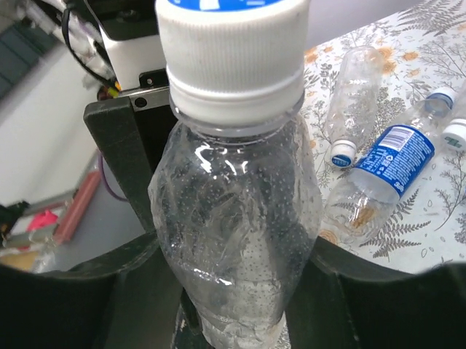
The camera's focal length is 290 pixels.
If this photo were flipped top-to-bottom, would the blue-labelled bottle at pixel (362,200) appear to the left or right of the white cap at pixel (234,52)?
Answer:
Right.
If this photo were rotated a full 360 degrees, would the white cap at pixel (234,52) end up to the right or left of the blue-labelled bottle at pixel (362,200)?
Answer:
Left.
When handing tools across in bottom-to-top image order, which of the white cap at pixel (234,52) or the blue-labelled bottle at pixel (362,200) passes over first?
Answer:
The blue-labelled bottle.
